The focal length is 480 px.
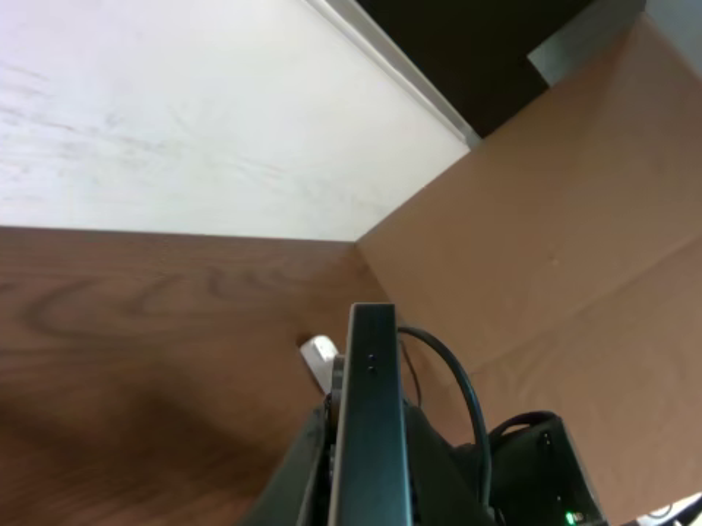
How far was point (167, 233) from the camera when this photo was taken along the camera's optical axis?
2.193 feet

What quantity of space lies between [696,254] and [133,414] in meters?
0.932

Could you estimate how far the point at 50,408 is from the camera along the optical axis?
1.364ft

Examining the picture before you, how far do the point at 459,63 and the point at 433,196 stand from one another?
338 millimetres

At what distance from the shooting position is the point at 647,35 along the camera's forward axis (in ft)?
2.873

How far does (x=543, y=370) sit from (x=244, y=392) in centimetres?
65.2

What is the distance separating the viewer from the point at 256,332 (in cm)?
69.1

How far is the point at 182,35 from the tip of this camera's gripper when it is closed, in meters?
0.407

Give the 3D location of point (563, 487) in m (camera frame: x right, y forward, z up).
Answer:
(0.110, 0.237, -0.116)

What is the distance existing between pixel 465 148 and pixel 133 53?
30.51 inches

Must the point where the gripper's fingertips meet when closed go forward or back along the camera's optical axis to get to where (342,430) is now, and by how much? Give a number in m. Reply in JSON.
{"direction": "back", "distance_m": 0.020}

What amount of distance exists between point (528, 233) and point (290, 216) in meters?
0.501

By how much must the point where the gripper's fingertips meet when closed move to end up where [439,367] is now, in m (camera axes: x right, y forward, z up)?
(0.205, 1.017, -0.213)

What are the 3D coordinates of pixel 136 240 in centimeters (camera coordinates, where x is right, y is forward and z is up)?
(-26.9, 61.6, 2.9)

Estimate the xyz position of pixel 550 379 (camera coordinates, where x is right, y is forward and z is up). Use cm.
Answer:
(41.6, 96.3, -24.2)

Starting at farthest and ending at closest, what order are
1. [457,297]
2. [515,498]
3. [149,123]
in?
1. [457,297]
2. [149,123]
3. [515,498]

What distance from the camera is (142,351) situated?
52.2 cm

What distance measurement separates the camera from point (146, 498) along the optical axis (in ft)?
1.415

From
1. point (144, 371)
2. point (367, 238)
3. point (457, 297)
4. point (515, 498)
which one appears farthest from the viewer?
point (367, 238)

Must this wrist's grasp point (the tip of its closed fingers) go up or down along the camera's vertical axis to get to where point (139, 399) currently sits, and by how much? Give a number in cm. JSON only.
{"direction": "down", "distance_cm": 10.2}

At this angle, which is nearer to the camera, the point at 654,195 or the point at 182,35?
the point at 182,35

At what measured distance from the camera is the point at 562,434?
0.849ft

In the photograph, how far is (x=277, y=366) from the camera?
68.3 centimetres

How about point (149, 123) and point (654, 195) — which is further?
point (654, 195)

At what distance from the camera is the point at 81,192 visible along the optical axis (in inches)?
19.85

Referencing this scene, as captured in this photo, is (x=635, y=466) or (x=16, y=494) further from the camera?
(x=635, y=466)

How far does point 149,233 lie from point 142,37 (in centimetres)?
30.8
